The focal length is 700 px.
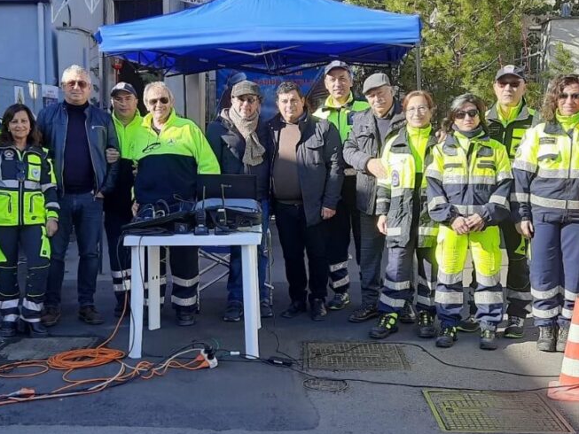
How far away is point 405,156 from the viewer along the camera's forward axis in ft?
18.0

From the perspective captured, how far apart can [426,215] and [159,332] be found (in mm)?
2364

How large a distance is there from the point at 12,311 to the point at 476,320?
3730 millimetres

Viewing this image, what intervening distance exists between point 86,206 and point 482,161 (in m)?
3.28

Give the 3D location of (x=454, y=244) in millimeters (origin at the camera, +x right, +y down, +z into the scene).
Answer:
(1241, 210, 5266)

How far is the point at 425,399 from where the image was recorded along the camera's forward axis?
4383mm

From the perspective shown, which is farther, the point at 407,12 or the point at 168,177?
the point at 407,12

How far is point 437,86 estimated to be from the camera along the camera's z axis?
1002 cm

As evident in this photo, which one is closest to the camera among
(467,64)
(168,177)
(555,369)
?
(555,369)

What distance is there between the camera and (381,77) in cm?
578

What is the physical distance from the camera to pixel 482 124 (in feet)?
17.2

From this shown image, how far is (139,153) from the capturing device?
19.4 feet

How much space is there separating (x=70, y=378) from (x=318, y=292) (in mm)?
2347

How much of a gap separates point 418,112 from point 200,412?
9.28ft

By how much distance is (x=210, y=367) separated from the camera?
191 inches

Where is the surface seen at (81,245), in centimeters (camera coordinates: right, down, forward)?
(-181, 25, 615)

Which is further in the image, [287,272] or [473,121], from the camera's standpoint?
[287,272]

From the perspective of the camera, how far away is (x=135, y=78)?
14.3 m

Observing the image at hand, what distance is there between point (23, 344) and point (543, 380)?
3848 millimetres

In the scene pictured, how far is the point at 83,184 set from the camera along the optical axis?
5996mm

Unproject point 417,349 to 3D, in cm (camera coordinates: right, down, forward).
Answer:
(97, 101, 535)

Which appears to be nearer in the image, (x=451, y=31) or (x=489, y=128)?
(x=489, y=128)

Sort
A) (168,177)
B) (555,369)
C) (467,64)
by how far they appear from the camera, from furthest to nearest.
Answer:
(467,64) → (168,177) → (555,369)
